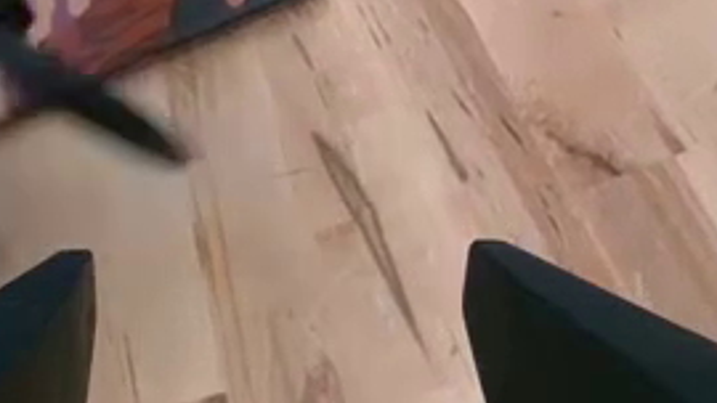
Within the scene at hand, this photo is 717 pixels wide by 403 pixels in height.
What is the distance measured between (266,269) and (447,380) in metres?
0.078

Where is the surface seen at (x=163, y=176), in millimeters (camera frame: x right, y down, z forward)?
(-83, -11, 357)

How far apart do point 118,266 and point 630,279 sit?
187 millimetres

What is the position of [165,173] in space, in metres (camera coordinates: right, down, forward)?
(-0.082, -0.012, 0.357)

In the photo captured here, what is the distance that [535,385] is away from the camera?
9.4 cm

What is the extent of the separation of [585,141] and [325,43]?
0.116 meters

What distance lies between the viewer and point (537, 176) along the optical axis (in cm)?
32.1

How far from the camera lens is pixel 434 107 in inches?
13.56

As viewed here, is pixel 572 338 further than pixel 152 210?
No

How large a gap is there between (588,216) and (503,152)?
39 millimetres

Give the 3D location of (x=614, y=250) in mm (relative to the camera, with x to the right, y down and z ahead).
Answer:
(82, 15, 301)

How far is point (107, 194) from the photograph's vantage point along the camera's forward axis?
1.174 ft

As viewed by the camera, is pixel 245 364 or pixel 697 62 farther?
pixel 697 62

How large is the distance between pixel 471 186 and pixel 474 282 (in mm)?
217

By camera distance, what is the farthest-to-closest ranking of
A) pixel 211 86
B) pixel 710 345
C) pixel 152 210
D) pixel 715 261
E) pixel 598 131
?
1. pixel 211 86
2. pixel 152 210
3. pixel 598 131
4. pixel 715 261
5. pixel 710 345

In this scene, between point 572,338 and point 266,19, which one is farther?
point 266,19

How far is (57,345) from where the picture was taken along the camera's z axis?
0.083 meters

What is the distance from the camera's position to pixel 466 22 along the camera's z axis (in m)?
0.361

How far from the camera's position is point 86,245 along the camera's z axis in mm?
348

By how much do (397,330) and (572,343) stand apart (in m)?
0.219

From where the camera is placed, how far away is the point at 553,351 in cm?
9.0

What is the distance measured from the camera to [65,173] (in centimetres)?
36.9

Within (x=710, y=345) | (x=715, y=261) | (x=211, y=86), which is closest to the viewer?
(x=710, y=345)
